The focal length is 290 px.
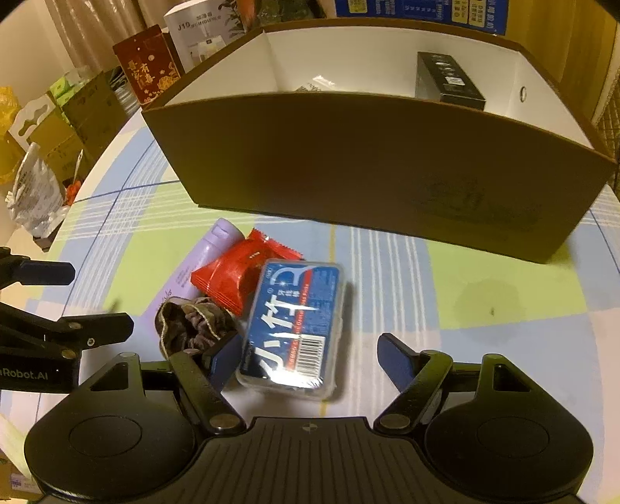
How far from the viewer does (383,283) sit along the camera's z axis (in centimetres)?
20.2

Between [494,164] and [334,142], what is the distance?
0.320ft

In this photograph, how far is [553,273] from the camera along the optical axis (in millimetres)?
179

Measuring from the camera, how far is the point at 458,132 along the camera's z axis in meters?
0.13

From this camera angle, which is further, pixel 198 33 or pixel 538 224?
pixel 198 33

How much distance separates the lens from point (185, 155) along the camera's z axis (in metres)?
0.21

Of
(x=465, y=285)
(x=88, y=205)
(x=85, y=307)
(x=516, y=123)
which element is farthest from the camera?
(x=88, y=205)

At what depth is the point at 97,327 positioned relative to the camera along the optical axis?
12.3 centimetres

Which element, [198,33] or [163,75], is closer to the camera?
[198,33]

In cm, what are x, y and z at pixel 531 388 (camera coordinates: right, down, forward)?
(6.4, 3.5, 6.0)

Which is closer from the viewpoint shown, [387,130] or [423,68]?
[387,130]

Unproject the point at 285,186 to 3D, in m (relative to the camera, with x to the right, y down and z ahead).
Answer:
(-0.018, -0.063, 0.214)

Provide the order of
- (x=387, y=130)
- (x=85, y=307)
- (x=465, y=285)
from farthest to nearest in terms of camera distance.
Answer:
(x=85, y=307) > (x=465, y=285) > (x=387, y=130)

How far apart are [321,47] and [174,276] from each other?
0.33 meters

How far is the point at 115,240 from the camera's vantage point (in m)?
0.28

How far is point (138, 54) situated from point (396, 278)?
22.52 inches

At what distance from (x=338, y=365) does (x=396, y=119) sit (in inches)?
5.88

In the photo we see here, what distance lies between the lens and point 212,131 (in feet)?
0.59

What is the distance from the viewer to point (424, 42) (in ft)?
0.82

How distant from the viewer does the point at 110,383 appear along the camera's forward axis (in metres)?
0.07

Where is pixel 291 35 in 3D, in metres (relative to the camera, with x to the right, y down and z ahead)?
(-0.023, -0.309, 0.291)

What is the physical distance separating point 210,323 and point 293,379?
0.173 ft

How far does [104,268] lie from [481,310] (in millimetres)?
351
